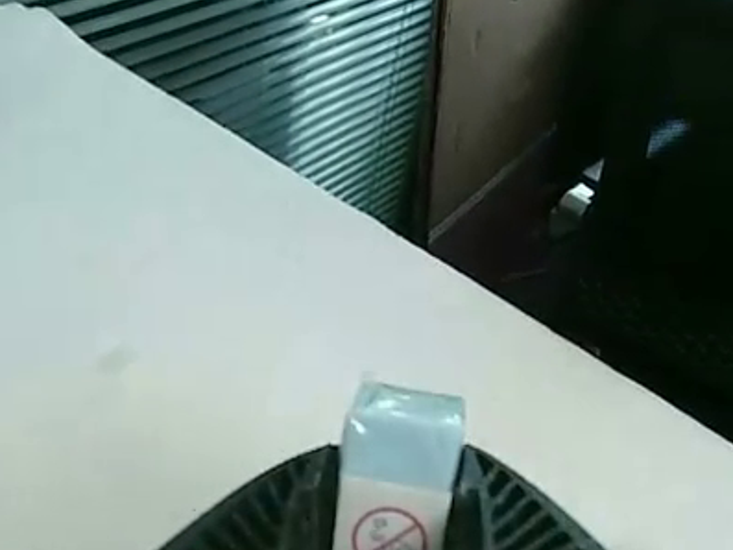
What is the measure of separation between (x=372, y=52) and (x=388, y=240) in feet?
2.457

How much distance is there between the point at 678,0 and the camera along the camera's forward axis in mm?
522

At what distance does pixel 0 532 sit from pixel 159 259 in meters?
0.198

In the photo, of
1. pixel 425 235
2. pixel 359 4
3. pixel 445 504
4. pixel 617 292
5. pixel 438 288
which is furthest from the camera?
pixel 425 235

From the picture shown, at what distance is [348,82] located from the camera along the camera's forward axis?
1245 millimetres

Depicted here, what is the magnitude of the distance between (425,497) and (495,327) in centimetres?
40.5

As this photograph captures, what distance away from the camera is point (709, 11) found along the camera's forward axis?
50.3 centimetres

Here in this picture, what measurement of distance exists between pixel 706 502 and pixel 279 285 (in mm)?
284

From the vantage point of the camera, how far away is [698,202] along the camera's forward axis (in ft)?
2.053

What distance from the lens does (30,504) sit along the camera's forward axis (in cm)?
39.2

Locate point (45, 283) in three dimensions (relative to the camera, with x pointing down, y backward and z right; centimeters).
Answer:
(0.6, -49.9, -18.6)

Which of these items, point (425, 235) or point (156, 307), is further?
point (425, 235)

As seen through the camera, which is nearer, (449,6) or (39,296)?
(39,296)

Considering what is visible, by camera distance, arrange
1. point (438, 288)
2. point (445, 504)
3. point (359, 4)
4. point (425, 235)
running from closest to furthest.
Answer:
1. point (445, 504)
2. point (438, 288)
3. point (359, 4)
4. point (425, 235)

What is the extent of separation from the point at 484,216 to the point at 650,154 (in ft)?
3.450

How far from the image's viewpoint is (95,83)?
0.664 metres

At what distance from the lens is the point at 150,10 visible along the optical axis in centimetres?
91.5

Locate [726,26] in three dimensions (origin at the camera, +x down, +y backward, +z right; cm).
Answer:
(-14.9, -50.1, 21.7)

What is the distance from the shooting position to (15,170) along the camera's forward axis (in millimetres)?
573

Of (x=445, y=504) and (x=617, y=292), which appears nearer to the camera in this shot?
(x=445, y=504)

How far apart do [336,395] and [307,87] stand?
778 millimetres

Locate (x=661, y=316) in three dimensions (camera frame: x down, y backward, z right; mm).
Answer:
(35, -700, 254)

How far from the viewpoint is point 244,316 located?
504mm
